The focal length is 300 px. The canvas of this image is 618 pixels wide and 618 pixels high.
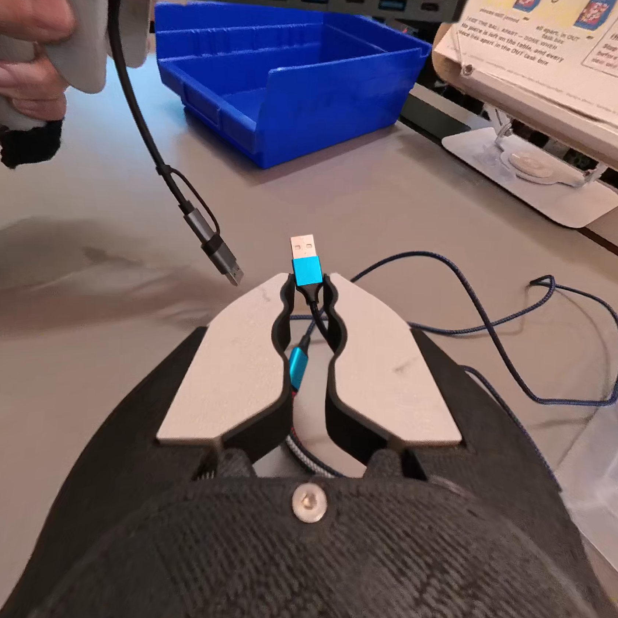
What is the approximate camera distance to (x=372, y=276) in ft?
0.888

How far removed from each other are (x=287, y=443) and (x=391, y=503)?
143 millimetres

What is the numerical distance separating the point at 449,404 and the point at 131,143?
0.418 meters

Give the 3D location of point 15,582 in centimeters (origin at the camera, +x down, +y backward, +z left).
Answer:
(12.1, -13.8, 13.1)

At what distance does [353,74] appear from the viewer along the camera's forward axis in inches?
12.59

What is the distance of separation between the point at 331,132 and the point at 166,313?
30.4cm

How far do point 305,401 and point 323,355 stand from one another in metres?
0.036

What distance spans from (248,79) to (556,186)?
0.476 meters

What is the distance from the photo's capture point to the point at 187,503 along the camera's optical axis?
0.051 meters

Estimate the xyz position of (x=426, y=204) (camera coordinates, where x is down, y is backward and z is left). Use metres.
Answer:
(-0.126, -0.348, -0.141)

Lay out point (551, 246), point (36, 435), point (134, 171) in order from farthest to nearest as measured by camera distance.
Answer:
point (551, 246) > point (134, 171) > point (36, 435)

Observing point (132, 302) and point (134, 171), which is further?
point (134, 171)

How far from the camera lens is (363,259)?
0.282 m

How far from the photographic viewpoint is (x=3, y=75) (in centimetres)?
14.2

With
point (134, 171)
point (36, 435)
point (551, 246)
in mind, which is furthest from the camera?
point (551, 246)

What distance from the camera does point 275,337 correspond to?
0.301 ft

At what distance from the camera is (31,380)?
184 millimetres

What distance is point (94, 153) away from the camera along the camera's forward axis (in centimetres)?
31.7

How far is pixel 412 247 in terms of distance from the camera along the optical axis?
0.302 meters

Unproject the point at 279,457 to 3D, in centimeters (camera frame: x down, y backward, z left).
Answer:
(8.7, -18.0, 1.7)

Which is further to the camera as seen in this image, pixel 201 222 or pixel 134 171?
pixel 134 171

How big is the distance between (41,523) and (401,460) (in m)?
0.187
